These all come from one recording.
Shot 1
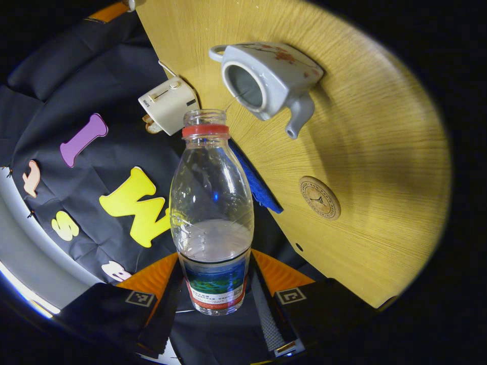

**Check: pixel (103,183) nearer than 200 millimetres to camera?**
no

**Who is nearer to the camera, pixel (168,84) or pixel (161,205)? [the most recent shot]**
pixel (168,84)

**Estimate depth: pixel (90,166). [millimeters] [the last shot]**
457

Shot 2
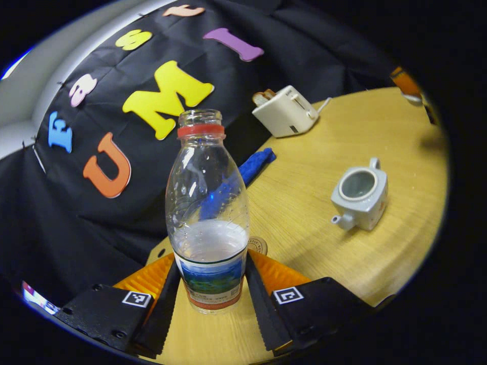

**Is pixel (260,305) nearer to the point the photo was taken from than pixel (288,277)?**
yes

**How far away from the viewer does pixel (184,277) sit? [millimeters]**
94

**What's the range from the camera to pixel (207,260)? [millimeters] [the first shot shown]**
86

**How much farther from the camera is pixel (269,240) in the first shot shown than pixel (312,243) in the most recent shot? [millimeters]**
530

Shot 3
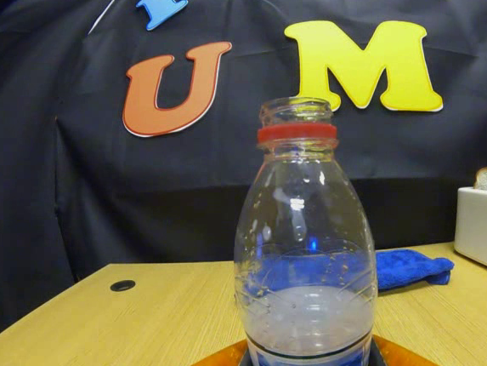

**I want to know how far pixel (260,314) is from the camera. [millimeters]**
84

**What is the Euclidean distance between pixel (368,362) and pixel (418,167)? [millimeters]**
472

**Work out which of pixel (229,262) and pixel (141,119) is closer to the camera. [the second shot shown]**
pixel (229,262)

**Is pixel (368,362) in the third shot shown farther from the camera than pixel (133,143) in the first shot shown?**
no

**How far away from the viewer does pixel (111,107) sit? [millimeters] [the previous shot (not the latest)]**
441

